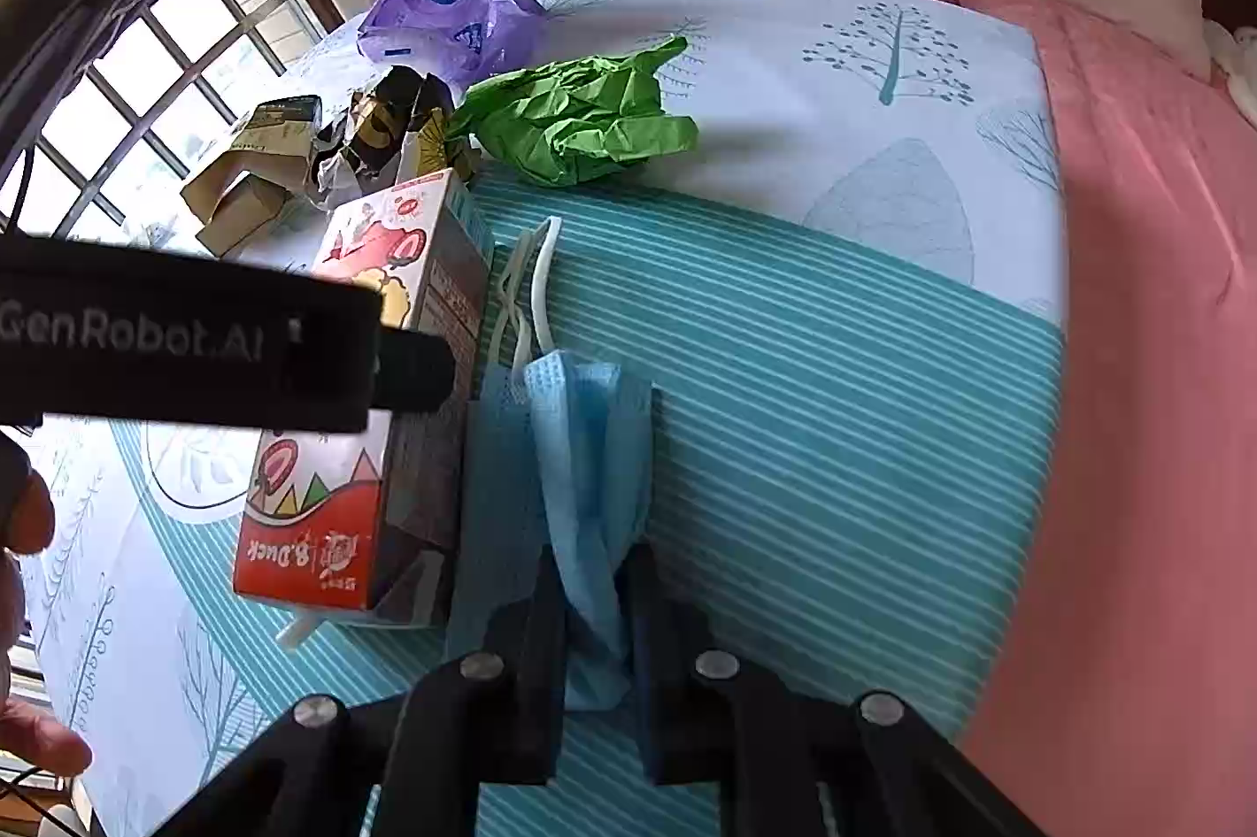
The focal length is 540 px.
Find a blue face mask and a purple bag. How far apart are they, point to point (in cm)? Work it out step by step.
Blue face mask: pixel (556, 430), depth: about 12.1 cm
Purple bag: pixel (452, 15), depth: about 24.3 cm
Difference in the image plane: about 24.9 cm
Depth difference = 24.3 - 12.1 = 12.2 cm
Straight-line distance = sqrt(difference in the image plane^2 + depth difference^2) = sqrt(24.9^2 + 12.2^2) = 27.7 cm
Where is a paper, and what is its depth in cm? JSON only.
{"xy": [566, 123], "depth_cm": 15.8}
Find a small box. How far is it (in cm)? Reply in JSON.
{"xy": [350, 522], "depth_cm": 11.1}
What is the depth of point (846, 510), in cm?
12.0
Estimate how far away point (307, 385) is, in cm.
6.7
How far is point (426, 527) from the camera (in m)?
0.128
